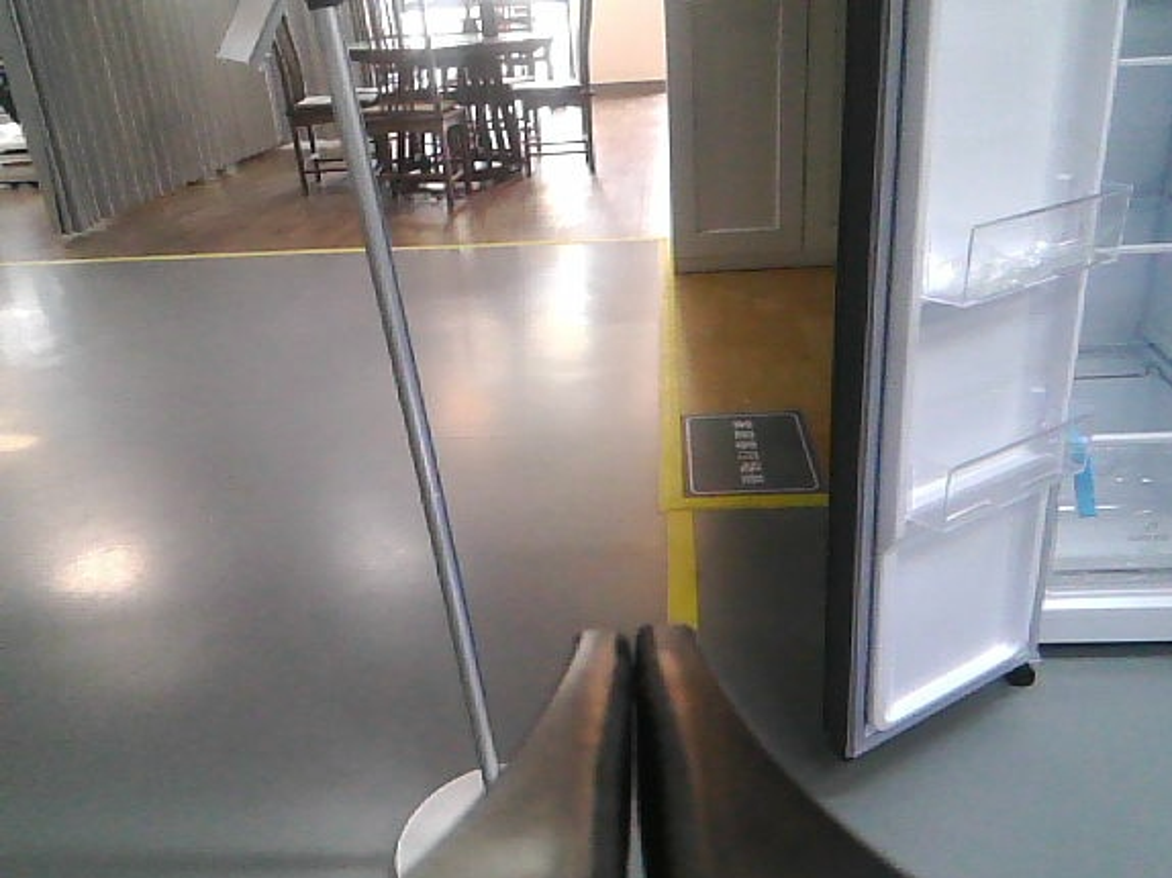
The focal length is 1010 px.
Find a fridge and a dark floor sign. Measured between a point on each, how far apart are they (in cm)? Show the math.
Fridge: pixel (1072, 276), depth ~ 118.7 cm
Dark floor sign: pixel (756, 450), depth ~ 231.5 cm
Offset across the image ~ 30.5 cm
Depth offset = 231.5 - 118.7 = 112.8 cm
Total distance = sqrt(offset across the image**2 + depth offset**2) = sqrt(30.5**2 + 112.8**2) = 116.9 cm
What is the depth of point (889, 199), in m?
1.021
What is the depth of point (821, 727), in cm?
144.6
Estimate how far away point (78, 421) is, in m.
2.759
